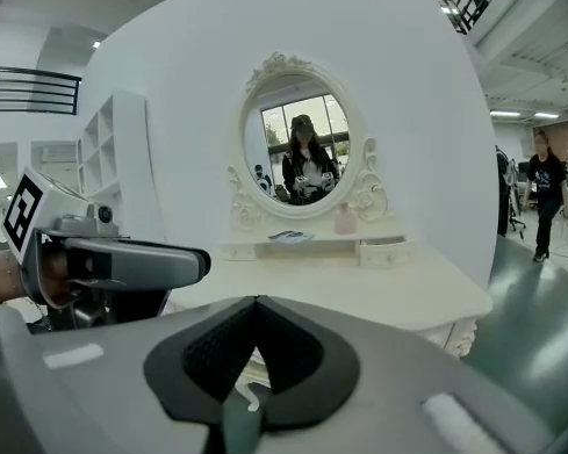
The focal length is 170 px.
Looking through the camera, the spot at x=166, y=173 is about 0.939 m away.
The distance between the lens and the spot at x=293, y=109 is 0.651 m.
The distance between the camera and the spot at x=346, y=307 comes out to 0.397 m.
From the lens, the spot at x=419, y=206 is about 0.614 m away.
